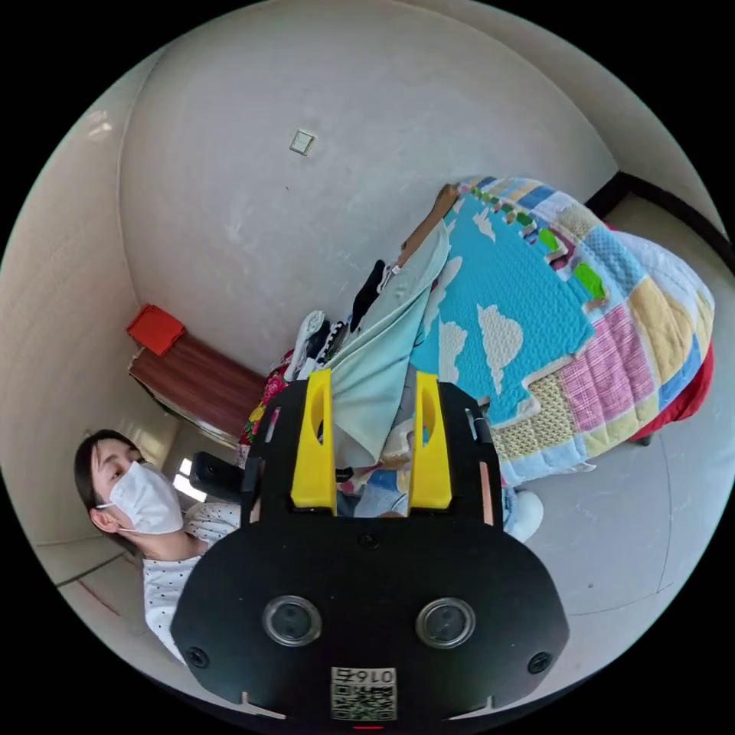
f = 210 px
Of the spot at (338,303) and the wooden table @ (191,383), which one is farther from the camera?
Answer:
That would be the wooden table @ (191,383).
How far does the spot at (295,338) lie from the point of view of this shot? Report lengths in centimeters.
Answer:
I'd estimate 204.3 cm.
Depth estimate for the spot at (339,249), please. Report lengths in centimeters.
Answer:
Maybe 130.7 cm.
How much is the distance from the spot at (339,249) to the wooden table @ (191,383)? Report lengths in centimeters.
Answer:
About 219.2 cm.
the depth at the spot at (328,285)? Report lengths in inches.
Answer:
The spot at (328,285) sits about 60.9 in away.
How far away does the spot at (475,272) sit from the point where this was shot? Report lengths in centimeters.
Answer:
Maybe 38.0 cm.
